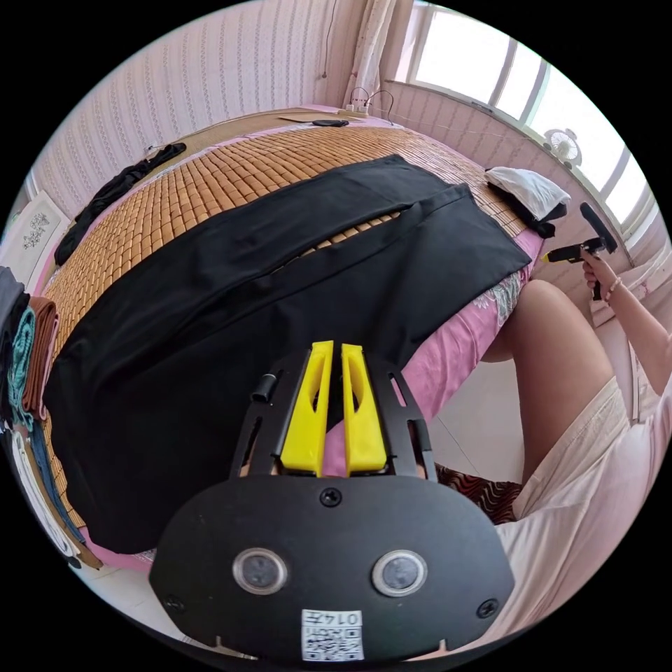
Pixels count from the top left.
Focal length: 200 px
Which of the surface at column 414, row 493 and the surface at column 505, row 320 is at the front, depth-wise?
surface at column 414, row 493
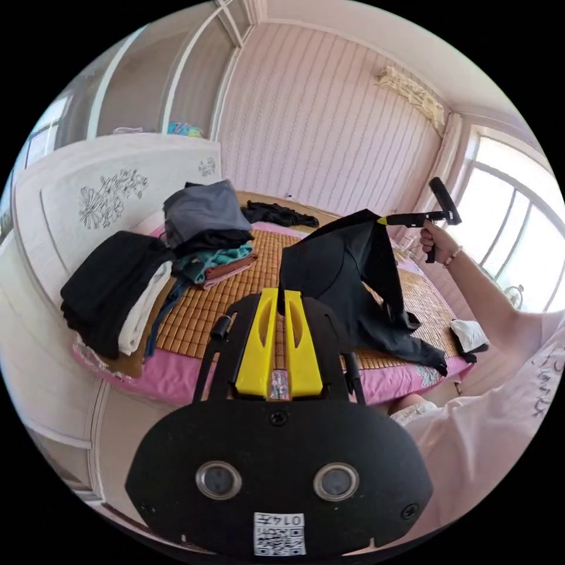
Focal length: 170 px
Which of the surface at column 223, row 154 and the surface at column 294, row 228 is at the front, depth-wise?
surface at column 294, row 228
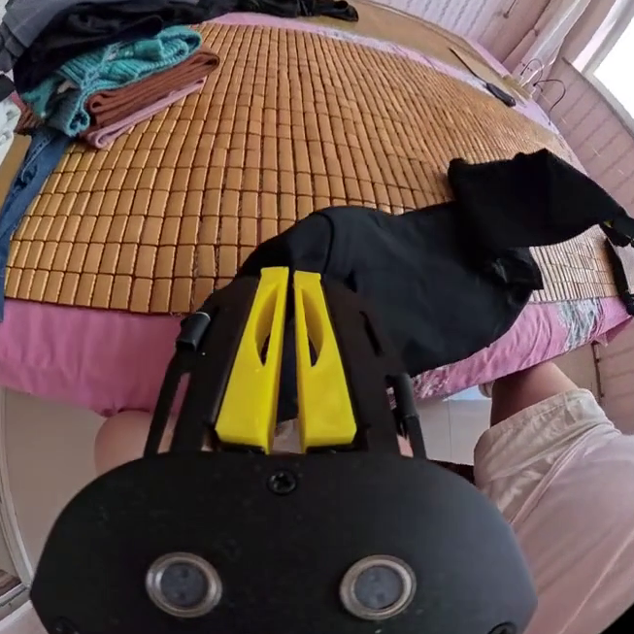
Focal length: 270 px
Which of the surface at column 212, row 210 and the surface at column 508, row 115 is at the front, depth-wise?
surface at column 212, row 210
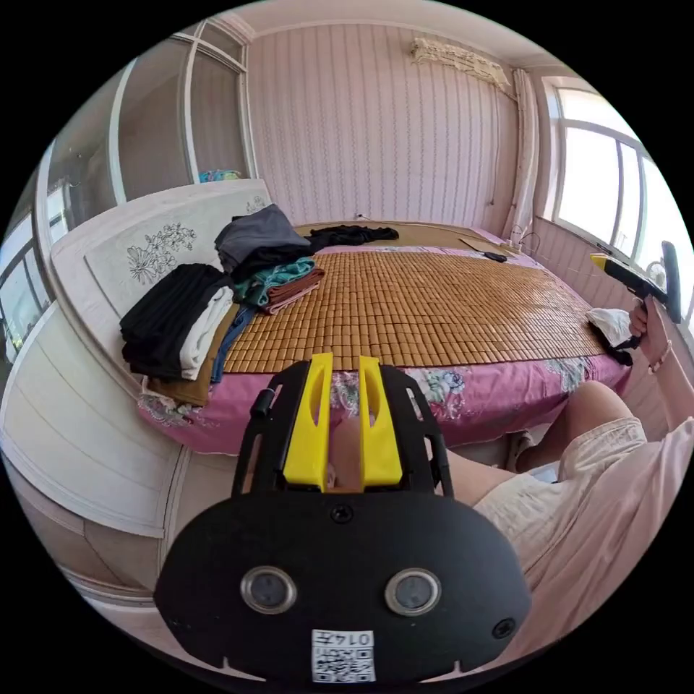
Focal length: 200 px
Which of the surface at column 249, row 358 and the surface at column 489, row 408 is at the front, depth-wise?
surface at column 489, row 408
